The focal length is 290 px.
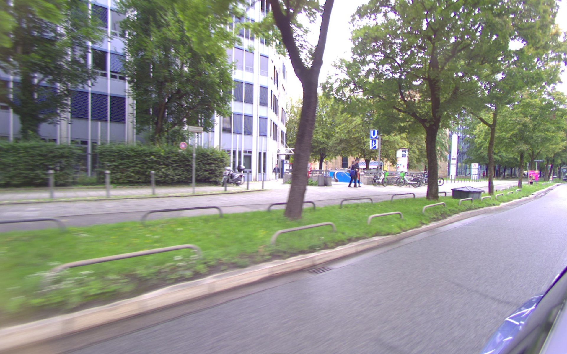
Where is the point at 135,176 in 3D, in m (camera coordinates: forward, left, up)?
(15.49, 7.59, -0.16)

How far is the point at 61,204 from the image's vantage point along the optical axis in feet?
27.8

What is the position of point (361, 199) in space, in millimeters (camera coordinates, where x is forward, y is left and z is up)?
(12289, -3443, -1057)

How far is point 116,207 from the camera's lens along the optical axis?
809cm

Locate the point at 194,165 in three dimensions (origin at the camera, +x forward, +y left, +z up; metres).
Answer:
(16.98, 4.92, 0.44)

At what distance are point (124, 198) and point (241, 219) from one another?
5194 mm

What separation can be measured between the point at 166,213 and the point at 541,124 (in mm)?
29865

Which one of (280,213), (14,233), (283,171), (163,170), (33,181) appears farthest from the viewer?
(283,171)

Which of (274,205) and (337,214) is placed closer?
(337,214)

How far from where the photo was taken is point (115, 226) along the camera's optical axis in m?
5.91

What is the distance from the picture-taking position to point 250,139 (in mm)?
29630

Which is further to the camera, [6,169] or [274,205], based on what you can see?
[6,169]

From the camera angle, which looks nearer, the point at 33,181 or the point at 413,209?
the point at 413,209

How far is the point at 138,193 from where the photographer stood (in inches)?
439

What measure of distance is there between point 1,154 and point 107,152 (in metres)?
3.80

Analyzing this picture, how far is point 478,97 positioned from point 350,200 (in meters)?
6.18

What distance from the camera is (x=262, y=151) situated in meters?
30.5

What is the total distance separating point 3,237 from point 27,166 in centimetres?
996

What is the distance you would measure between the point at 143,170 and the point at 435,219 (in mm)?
13753

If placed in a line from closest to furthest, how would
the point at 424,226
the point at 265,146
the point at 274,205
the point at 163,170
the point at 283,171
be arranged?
1. the point at 424,226
2. the point at 274,205
3. the point at 163,170
4. the point at 265,146
5. the point at 283,171

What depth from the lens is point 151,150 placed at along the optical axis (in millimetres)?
15598

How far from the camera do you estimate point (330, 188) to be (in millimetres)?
17024

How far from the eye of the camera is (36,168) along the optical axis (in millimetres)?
12919
